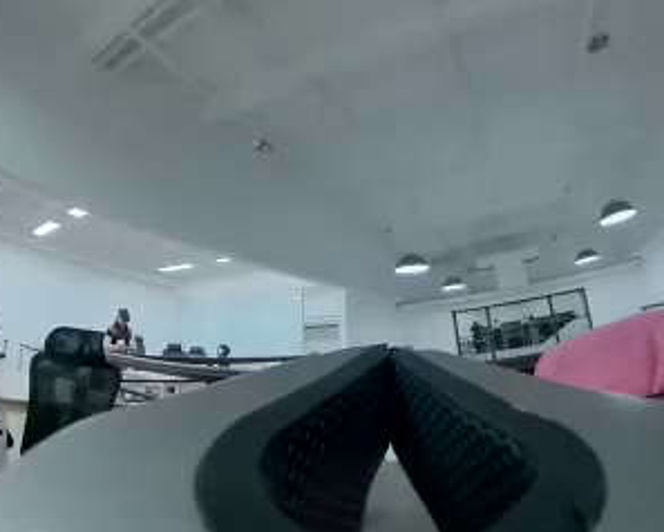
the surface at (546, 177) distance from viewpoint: 444 cm
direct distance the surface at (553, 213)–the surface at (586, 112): 282 cm
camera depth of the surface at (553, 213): 551 cm
